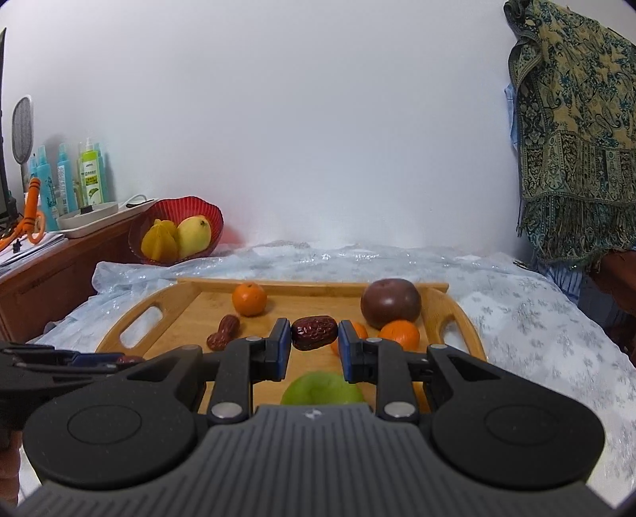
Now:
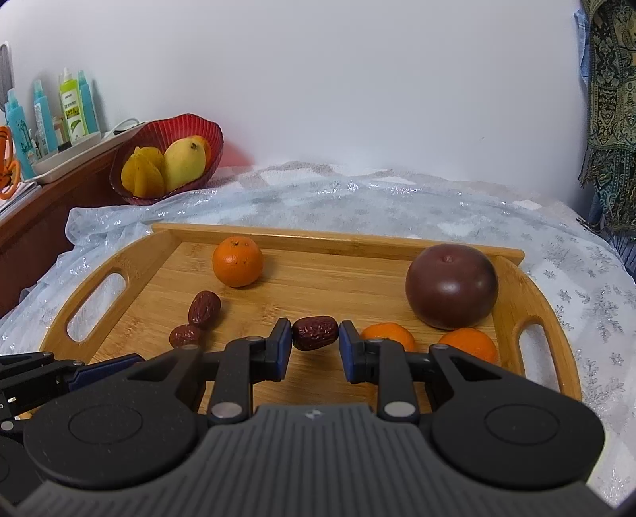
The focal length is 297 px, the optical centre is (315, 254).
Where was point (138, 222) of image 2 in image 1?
[159, 278]
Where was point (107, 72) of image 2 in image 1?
[119, 148]
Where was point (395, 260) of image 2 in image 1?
[356, 297]
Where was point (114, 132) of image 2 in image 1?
[127, 205]
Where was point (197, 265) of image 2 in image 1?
[217, 305]
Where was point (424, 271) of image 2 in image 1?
[371, 293]
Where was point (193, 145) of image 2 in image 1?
[202, 222]
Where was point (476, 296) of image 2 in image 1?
[405, 305]
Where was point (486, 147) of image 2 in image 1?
[434, 218]
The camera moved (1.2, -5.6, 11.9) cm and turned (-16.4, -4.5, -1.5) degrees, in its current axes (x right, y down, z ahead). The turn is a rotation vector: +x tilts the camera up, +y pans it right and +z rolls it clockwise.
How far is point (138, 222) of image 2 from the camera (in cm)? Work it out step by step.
Match in image 1: (159, 278)
Lens distortion: too large to triangulate
Depth by eye ≈ 35.1 cm
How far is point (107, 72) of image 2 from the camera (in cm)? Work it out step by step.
Match in image 1: (119, 148)
Lens distortion: too large to triangulate
Depth by eye ≈ 50.5 cm
